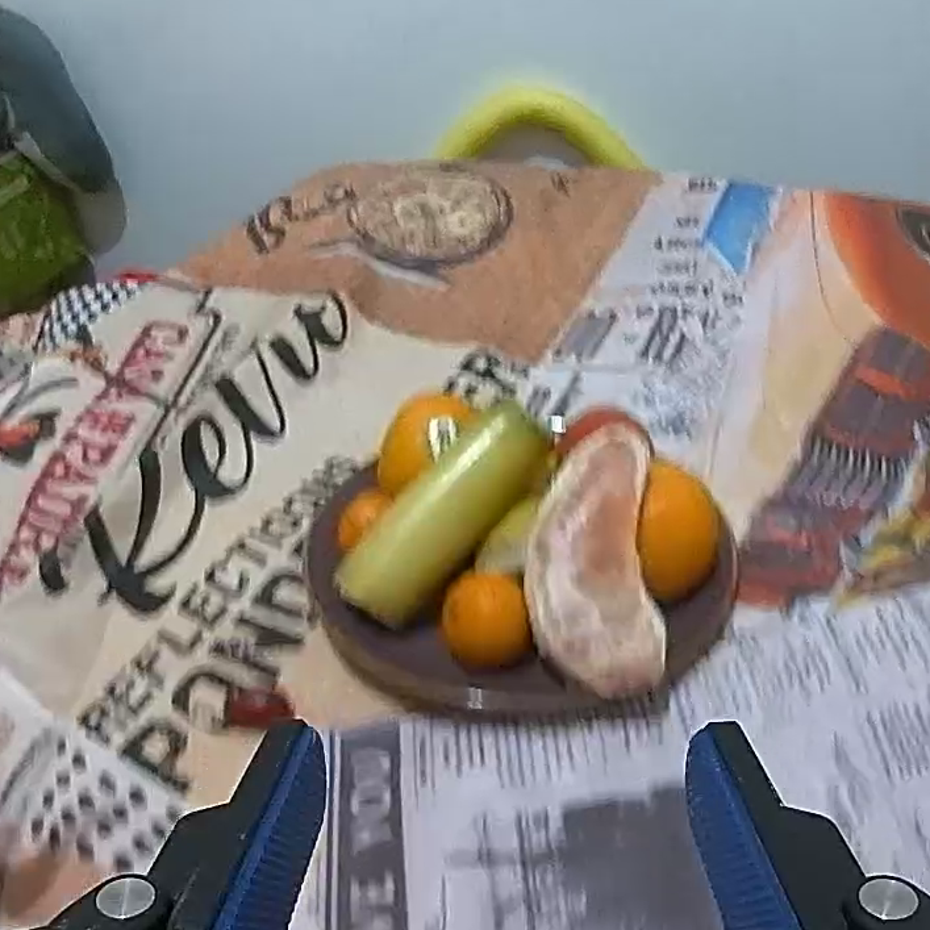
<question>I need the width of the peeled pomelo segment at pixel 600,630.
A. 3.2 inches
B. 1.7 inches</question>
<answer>B</answer>
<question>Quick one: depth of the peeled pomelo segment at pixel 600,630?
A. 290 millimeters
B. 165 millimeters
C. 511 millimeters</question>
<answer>A</answer>
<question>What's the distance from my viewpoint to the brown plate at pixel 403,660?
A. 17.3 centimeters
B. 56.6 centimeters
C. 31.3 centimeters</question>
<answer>C</answer>
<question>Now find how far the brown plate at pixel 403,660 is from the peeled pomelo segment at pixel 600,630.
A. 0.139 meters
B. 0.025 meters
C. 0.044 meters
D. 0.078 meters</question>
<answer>D</answer>
